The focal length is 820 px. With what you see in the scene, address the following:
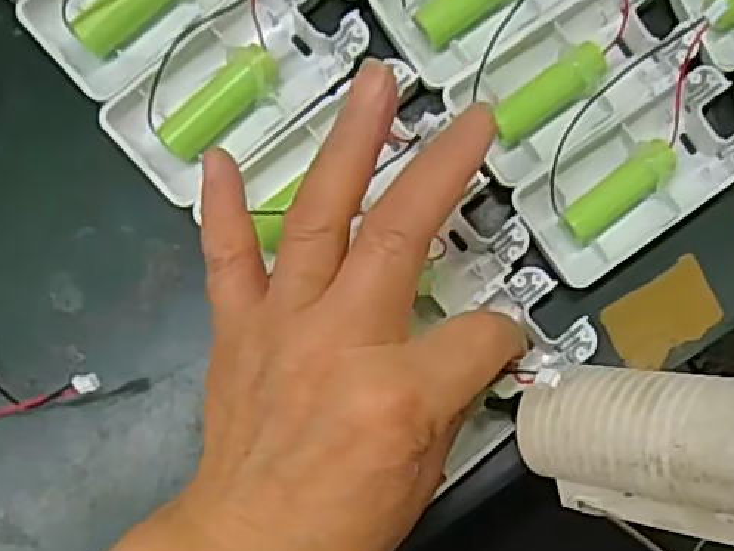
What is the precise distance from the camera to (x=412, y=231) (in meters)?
0.244

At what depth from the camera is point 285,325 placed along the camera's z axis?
0.253 metres

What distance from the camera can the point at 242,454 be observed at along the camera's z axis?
0.251 m

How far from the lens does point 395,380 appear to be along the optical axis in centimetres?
23.7

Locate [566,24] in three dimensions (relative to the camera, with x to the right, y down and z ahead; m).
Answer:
(0.078, -0.094, 0.325)

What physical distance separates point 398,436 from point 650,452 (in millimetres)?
74

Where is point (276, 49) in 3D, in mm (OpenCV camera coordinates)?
(-30, -81, 337)

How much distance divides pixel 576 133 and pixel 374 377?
0.455 feet

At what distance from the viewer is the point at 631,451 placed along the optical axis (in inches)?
9.12

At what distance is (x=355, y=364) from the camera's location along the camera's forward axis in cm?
24.0

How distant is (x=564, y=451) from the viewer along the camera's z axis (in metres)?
0.251

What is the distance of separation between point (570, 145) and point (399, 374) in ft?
0.422

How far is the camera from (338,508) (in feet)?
0.785

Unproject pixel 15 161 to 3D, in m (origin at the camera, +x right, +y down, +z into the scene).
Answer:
(-0.125, -0.038, 0.342)

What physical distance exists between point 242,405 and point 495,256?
0.371ft

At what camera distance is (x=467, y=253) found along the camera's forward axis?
1.051 ft
